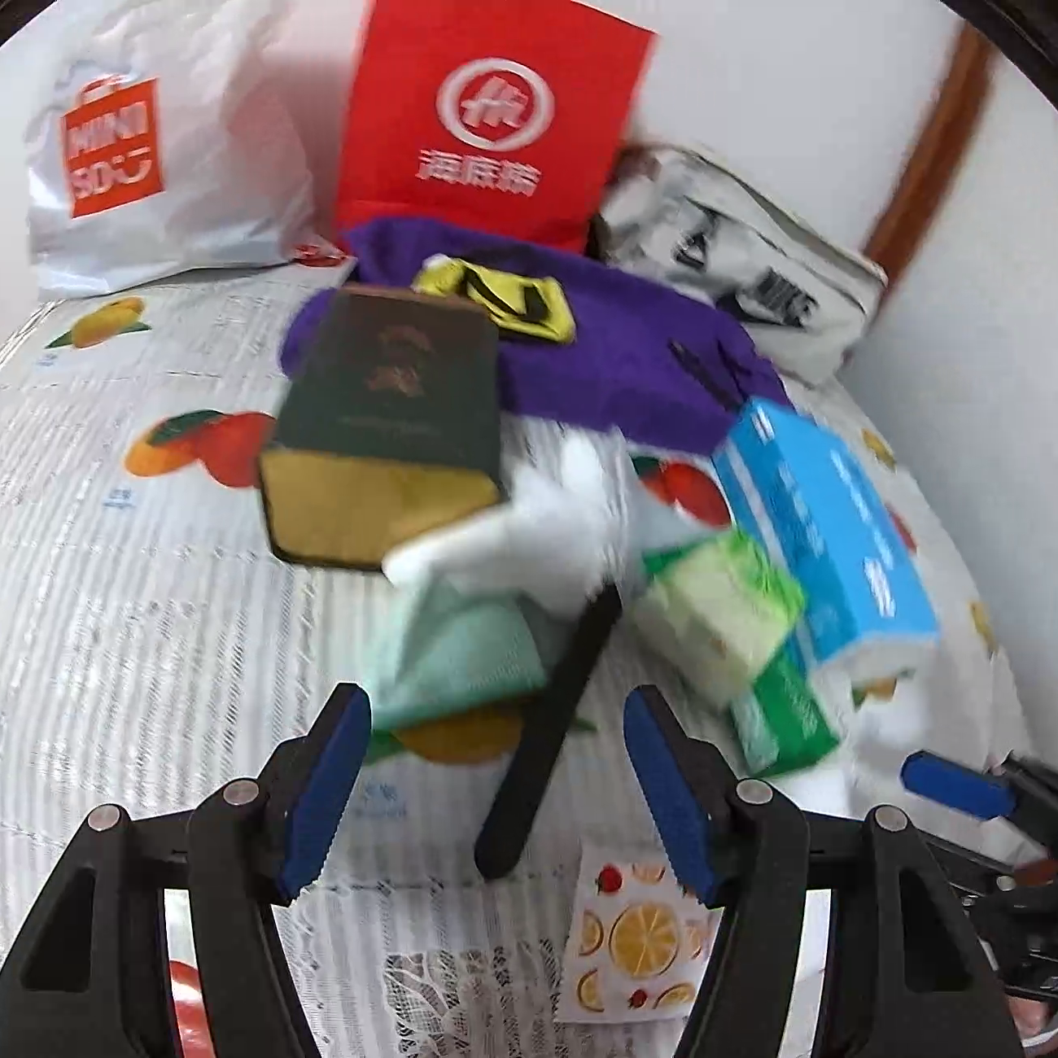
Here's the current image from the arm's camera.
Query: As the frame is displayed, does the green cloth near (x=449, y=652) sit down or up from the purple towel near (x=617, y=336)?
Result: down
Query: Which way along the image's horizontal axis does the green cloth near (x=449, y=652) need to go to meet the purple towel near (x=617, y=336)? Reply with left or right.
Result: right
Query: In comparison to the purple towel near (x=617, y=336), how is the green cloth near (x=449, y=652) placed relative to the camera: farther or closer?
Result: closer
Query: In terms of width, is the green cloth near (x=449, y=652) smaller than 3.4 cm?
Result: no
